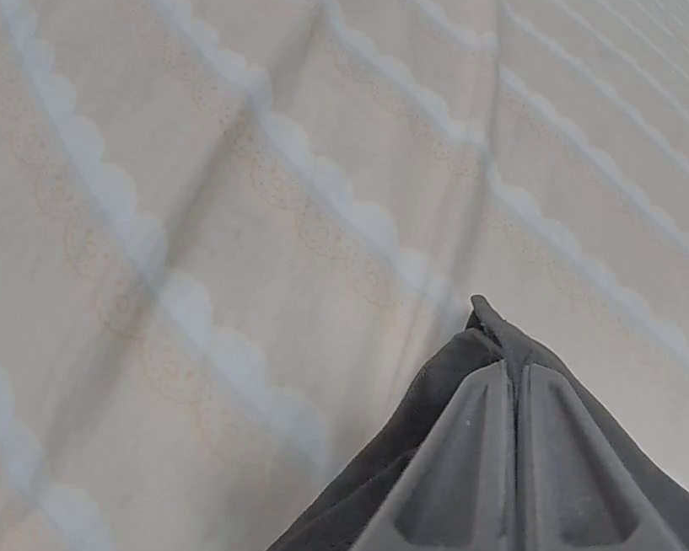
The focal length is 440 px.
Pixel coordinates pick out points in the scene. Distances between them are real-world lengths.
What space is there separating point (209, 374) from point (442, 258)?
0.104 meters

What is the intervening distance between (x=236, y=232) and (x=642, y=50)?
15.63 inches

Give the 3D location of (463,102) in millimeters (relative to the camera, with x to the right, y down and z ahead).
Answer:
(64, -98, 231)

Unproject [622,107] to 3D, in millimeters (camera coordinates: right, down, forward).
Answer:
(206, -122, 267)

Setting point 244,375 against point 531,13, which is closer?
point 244,375

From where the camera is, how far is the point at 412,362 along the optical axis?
0.566 feet

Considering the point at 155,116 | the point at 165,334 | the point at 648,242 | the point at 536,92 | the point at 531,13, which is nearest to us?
the point at 165,334

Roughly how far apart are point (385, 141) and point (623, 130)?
0.614 ft

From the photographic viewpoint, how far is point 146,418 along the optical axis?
154mm

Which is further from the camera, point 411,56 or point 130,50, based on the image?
point 411,56

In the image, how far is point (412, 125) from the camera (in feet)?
0.711

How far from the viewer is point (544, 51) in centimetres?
27.0

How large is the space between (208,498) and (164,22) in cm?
21.2

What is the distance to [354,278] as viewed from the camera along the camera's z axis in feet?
0.607

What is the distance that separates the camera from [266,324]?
0.566 feet

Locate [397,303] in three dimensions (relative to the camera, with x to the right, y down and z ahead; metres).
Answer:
(0.021, 0.012, 0.184)

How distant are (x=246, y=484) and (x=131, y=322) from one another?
0.215 feet

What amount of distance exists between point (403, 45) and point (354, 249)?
13.7 centimetres

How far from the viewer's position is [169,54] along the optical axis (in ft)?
0.668

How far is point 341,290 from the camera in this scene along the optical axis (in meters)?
0.182

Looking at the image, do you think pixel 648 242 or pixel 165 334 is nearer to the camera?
pixel 165 334

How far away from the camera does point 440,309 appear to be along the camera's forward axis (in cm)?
18.4

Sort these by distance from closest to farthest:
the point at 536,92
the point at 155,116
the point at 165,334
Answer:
the point at 165,334 → the point at 155,116 → the point at 536,92
